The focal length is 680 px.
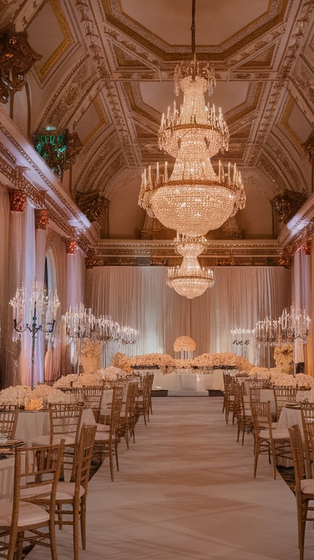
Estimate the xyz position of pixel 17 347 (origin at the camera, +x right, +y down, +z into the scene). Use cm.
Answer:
(-257, 124, 1278)

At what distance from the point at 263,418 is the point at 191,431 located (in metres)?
2.87

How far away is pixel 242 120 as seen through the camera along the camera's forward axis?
61.2 feet

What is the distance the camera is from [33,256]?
14.4 metres

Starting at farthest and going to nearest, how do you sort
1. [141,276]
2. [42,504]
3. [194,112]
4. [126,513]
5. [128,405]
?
[141,276] > [128,405] > [194,112] > [126,513] > [42,504]

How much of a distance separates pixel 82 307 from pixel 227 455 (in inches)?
410

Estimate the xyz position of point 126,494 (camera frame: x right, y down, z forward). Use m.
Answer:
(-0.32, 2.27, 7.45)

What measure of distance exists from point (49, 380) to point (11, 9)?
31.1 feet

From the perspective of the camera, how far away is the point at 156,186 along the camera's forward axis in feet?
29.8

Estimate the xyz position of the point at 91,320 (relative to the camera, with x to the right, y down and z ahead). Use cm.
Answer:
(-173, 105, 1814)

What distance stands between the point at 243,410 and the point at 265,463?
1705 millimetres

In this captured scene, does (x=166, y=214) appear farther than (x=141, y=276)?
No

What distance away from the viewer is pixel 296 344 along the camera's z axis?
67.0 ft

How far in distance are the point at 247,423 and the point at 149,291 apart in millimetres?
15005

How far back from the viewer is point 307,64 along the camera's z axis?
14.4 meters

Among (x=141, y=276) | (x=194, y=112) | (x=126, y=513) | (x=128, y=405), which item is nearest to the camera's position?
(x=126, y=513)

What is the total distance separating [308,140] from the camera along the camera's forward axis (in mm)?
14956

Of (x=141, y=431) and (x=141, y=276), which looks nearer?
(x=141, y=431)

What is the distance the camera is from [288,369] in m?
21.3

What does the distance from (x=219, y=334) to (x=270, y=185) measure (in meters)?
5.99

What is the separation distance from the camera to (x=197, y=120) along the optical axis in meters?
8.90

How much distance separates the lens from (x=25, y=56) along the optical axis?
10187 millimetres

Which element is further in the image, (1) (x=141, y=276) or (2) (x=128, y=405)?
(1) (x=141, y=276)
